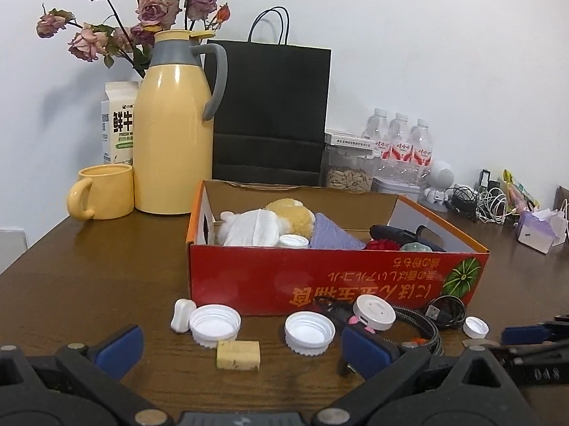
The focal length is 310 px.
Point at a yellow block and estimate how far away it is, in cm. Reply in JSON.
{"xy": [234, 354], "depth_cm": 21.6}
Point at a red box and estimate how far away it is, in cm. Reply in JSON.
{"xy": [257, 281], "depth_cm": 25.6}
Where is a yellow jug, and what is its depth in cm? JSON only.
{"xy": [174, 108], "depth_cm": 43.3}
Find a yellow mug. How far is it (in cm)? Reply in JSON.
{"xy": [102, 194], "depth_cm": 45.3}
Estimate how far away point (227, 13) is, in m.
0.401
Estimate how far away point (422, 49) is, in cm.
58.7
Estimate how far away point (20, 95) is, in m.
0.613
